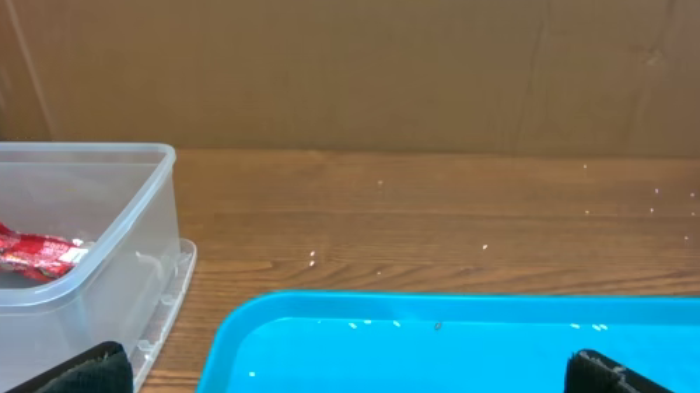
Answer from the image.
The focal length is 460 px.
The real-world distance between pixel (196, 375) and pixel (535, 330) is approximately 0.240 meters.
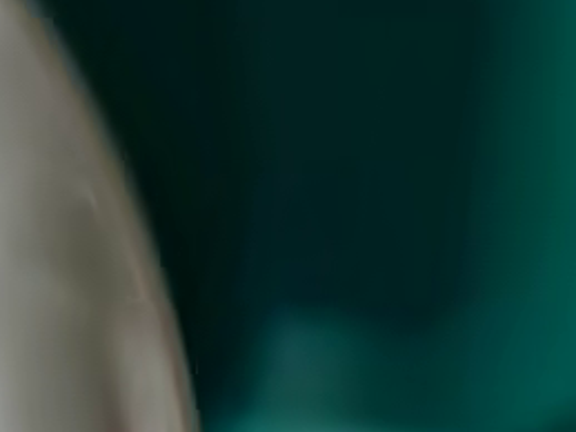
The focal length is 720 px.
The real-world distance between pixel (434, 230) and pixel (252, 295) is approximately 0.023 meters.
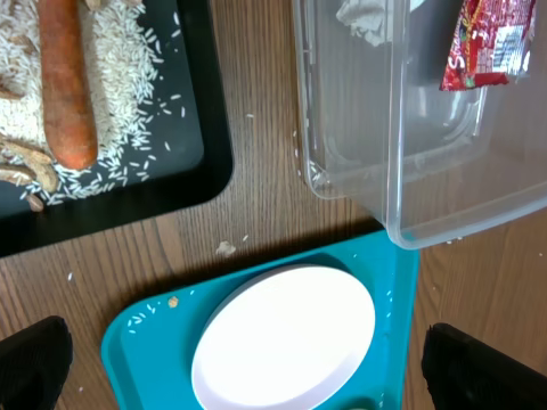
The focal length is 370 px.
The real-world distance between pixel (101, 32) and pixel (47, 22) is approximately 0.033 meters.
